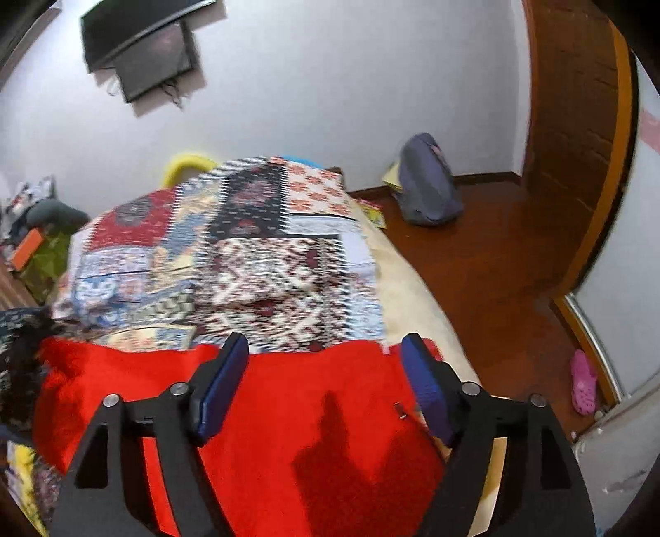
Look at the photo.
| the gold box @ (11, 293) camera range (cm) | not found |
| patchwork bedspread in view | 1 |
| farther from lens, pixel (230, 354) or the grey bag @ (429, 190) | grey bag @ (429, 190) |
